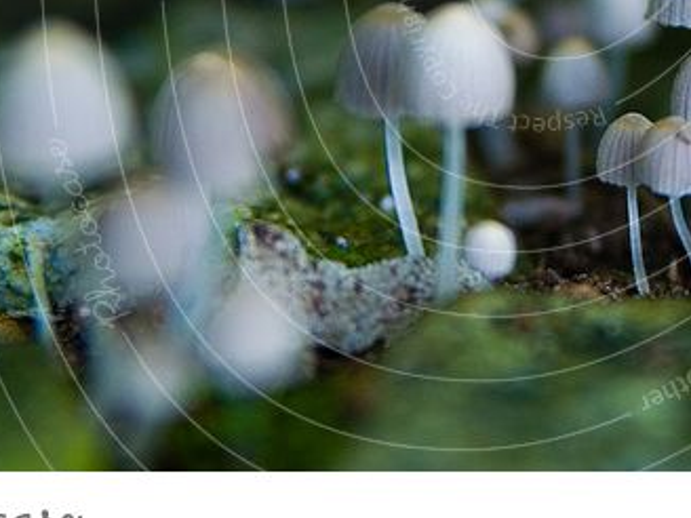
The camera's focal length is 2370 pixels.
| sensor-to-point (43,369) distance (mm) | 210 |
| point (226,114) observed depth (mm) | 202 |
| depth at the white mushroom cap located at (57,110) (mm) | 210 |
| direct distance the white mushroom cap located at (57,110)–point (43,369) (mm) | 23 |
